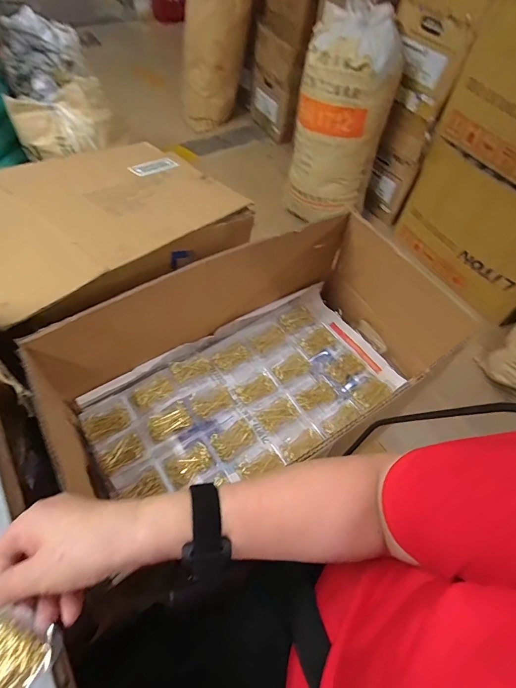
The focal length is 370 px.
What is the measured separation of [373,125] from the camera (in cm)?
152.0

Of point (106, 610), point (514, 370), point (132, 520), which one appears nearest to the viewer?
point (132, 520)

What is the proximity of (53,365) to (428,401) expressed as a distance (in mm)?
1248

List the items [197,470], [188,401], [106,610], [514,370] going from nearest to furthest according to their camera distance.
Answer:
[106,610] < [197,470] < [188,401] < [514,370]

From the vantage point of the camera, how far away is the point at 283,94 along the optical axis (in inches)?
88.24

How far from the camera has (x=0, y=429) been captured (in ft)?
1.24

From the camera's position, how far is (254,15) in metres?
2.19

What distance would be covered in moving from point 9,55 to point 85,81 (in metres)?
0.42

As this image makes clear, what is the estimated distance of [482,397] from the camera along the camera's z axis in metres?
1.35

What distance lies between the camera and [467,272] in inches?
62.42

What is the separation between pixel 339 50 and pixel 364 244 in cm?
108.1

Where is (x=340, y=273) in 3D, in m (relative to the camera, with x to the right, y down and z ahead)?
(0.185, -0.156, 0.829)

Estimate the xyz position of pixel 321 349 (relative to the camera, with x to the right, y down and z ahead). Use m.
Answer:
(0.134, 0.012, 0.782)

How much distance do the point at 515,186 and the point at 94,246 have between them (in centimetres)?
136.8

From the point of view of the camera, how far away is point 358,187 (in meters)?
1.72

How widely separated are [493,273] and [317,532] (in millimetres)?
1564

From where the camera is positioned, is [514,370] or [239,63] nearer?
[514,370]

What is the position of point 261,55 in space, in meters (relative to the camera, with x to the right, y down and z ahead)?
(0.020, -1.762, 2.270)

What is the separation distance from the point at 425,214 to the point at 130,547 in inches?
66.87

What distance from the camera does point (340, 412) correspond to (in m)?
0.68

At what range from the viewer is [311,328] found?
31.90 inches

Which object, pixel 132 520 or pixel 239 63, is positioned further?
pixel 239 63

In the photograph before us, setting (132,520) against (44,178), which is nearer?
(132,520)
